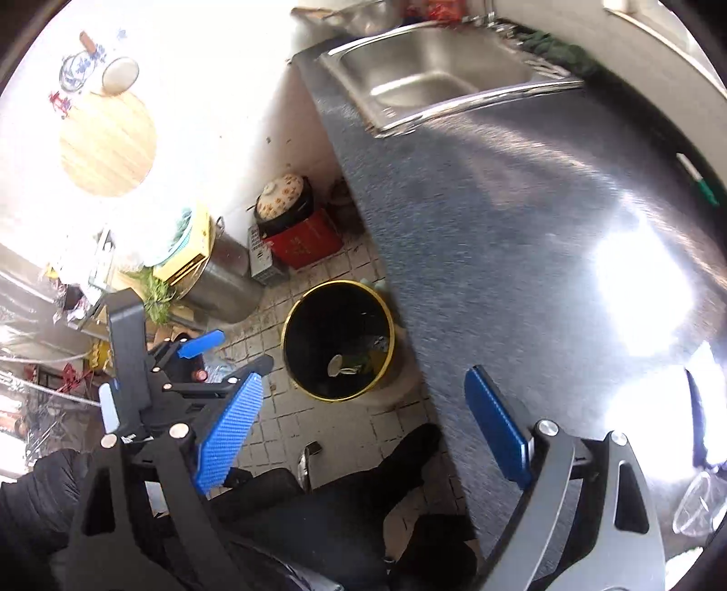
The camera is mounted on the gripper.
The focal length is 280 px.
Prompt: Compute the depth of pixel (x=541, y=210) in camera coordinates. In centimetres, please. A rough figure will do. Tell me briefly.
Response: In this image, the depth of pixel (x=541, y=210) is roughly 22 centimetres.

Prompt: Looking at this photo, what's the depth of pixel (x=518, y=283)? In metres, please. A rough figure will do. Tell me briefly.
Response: Measured from the camera, pixel (x=518, y=283) is 0.21 metres away.

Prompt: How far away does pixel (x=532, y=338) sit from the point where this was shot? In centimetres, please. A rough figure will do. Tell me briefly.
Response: In camera coordinates, pixel (x=532, y=338) has a depth of 19 centimetres.

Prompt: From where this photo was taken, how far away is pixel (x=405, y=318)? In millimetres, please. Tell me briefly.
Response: The distance between the lens and pixel (x=405, y=318) is 234 millimetres.

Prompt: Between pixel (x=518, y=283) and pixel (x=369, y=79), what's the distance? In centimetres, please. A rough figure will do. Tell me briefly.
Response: The actual distance between pixel (x=518, y=283) and pixel (x=369, y=79) is close to 69 centimetres.

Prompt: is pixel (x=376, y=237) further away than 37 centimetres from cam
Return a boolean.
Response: False

